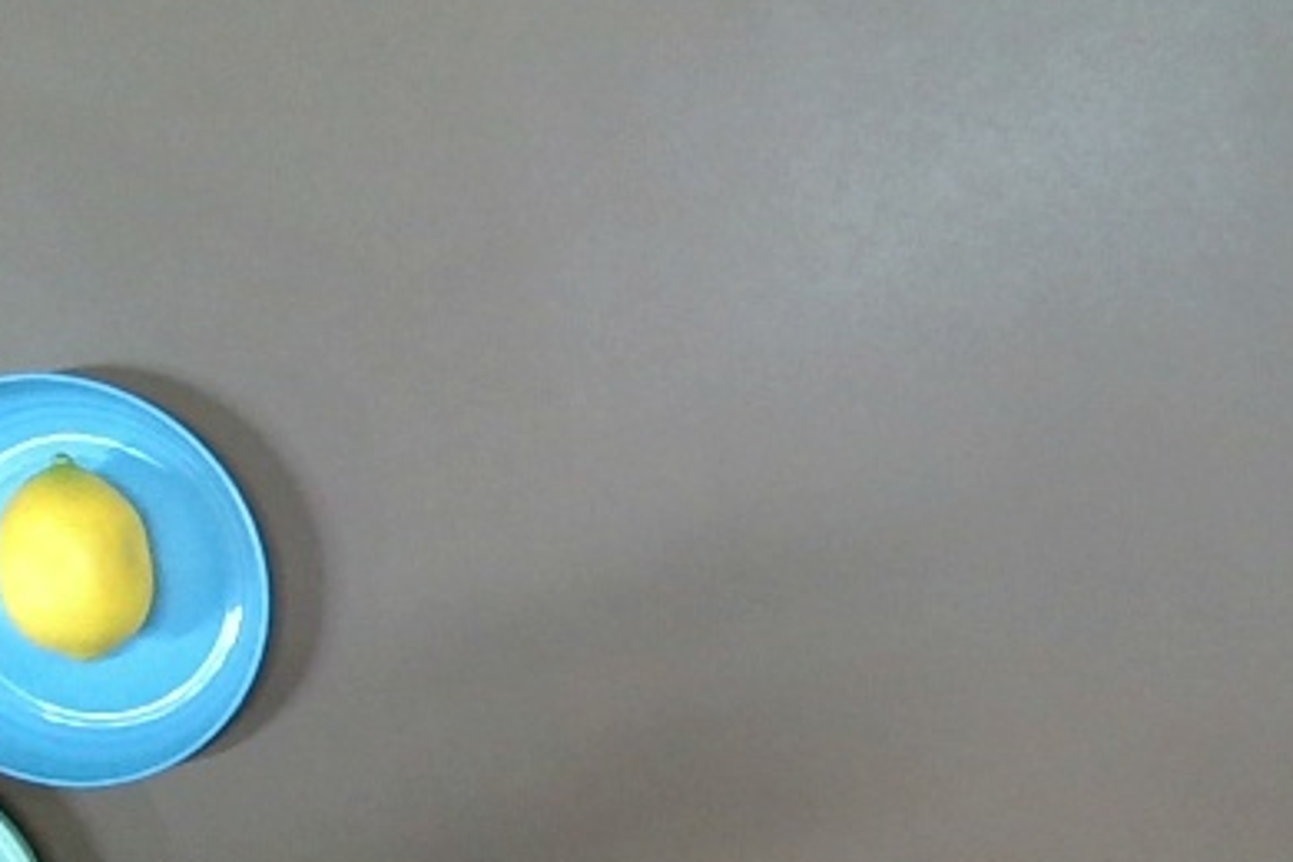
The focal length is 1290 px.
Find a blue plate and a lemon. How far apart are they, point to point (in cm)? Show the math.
Blue plate: pixel (28, 711), depth ≈ 62.3 cm
Lemon: pixel (74, 545), depth ≈ 55.8 cm
Difference across the image ≈ 9.9 cm
Depth difference = 62.3 - 55.8 = 6.5 cm
Straight-line distance = √(difference across the image² + depth difference²) = √(9.9² + 6.5²) = 11.8 cm
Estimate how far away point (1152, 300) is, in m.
0.593
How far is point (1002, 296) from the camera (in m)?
0.593
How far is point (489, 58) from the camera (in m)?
0.574
